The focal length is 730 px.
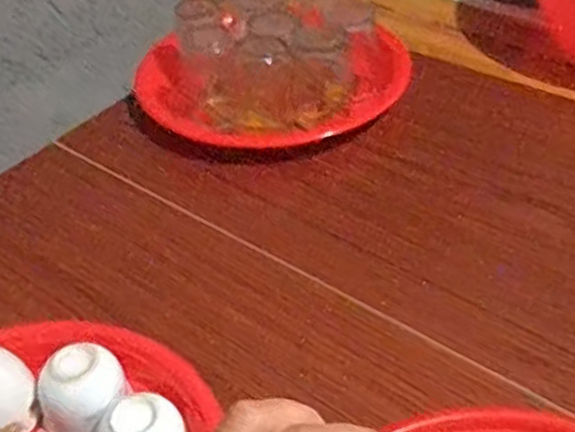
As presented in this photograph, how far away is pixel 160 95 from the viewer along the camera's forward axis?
70.3 centimetres

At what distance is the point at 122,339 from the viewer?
0.483 meters

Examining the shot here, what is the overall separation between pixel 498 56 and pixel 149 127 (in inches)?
16.79

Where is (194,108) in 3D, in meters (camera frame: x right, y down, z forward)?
(-0.089, -0.103, 0.694)

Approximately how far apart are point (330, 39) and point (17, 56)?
0.411m

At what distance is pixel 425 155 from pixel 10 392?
38.6 cm

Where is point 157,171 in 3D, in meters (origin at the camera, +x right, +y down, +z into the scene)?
(-0.112, -0.039, 0.630)

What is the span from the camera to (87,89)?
3.026 ft

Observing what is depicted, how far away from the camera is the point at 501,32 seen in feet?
2.849

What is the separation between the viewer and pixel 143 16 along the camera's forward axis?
95.1 centimetres

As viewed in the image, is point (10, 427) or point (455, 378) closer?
point (10, 427)

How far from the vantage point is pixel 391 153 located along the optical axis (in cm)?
63.9

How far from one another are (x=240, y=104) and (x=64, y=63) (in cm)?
30.6

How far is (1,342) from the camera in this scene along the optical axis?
47.5cm

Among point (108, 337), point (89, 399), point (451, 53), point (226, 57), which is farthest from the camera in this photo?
point (451, 53)

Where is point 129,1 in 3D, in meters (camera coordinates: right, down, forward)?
(-0.201, -0.274, 0.926)

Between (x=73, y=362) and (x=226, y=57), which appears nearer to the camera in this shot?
(x=73, y=362)

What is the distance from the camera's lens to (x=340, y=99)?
2.257 feet

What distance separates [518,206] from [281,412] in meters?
0.392

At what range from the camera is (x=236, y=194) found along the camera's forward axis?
62.0 centimetres

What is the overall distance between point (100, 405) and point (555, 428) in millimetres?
256

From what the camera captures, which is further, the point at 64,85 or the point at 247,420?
the point at 64,85

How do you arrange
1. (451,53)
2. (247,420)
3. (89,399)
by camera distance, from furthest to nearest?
(451,53)
(89,399)
(247,420)
